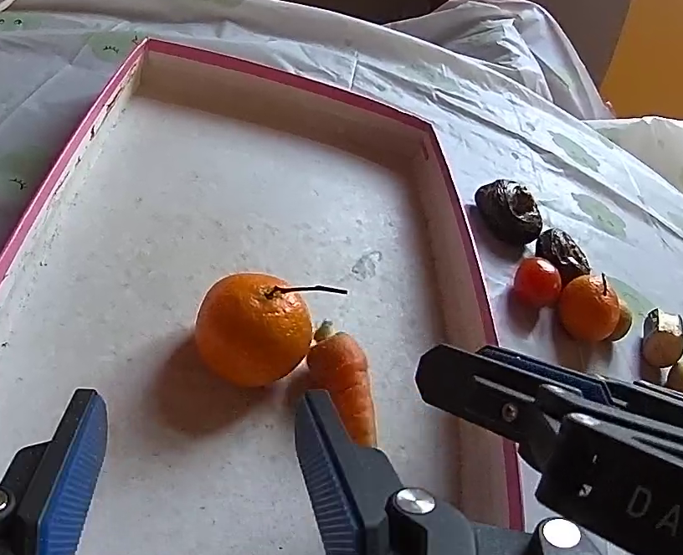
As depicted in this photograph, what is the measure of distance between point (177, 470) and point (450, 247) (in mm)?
172

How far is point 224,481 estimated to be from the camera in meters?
0.16

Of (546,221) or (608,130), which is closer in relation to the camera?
(546,221)

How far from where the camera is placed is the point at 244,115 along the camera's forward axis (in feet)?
0.95

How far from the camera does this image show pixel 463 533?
0.07 metres

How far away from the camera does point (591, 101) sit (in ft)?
2.64

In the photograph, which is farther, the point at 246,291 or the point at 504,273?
the point at 504,273

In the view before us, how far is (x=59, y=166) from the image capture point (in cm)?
17.7

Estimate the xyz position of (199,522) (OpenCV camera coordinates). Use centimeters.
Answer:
(-4.0, 7.7, 14.4)

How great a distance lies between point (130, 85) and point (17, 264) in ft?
0.48

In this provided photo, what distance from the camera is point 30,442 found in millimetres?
134

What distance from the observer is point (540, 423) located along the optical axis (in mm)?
119

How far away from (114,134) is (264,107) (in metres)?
0.09

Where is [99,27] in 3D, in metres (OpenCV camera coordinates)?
(-0.169, -0.188, 0.316)

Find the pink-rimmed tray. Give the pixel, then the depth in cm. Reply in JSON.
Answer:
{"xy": [11, 267], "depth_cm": 14.7}

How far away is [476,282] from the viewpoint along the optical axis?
0.762 feet

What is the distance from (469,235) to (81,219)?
0.18 metres

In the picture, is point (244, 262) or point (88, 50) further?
point (88, 50)
